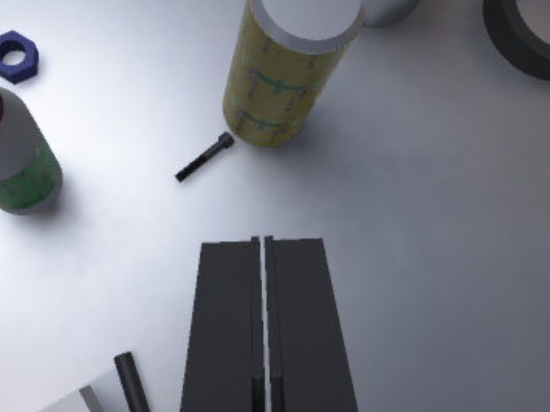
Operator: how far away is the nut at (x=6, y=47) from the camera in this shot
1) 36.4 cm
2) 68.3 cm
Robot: 1
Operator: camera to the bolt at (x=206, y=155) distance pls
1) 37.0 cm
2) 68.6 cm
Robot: 1
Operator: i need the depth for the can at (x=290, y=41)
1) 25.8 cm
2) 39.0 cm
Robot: 1
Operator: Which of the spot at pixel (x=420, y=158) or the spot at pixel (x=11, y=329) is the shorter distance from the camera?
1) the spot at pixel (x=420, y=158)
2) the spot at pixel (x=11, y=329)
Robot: 2
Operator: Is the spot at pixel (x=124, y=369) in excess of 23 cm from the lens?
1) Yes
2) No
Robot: 1
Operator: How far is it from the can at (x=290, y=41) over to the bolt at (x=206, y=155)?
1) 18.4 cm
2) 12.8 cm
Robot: 2
